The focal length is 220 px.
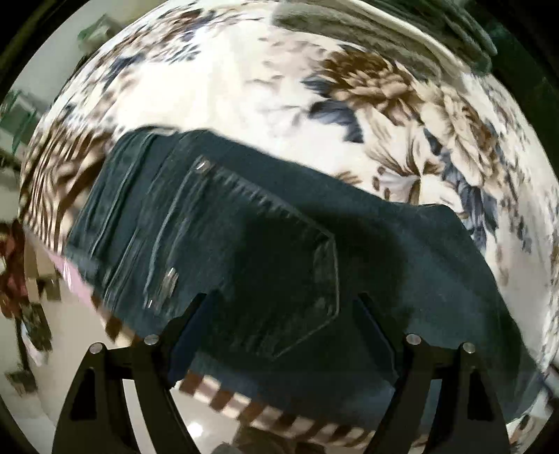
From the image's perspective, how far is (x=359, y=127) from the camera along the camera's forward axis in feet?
0.647

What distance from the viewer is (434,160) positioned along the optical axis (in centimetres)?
19.3

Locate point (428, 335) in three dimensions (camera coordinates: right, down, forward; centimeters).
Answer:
(14.7, 10.0, 16.3)

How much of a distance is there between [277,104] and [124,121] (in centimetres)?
20.6

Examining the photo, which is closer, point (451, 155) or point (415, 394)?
point (415, 394)

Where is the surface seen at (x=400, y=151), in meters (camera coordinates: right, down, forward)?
(0.127, -0.089, 0.194)

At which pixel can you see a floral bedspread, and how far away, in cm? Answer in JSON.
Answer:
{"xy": [244, 80], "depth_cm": 20.6}

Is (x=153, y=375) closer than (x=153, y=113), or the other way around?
(x=153, y=375)

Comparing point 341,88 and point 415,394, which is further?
point 341,88

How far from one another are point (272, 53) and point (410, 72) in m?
0.205

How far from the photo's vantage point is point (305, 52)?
0.214 m

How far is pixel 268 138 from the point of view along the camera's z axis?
0.197 m

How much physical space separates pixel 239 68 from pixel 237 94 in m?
0.053

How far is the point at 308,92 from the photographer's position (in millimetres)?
203

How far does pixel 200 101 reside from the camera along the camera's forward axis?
0.662 ft

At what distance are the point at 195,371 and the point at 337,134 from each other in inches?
10.44

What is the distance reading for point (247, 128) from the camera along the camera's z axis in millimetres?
198

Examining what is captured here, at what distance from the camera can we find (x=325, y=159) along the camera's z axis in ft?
0.634
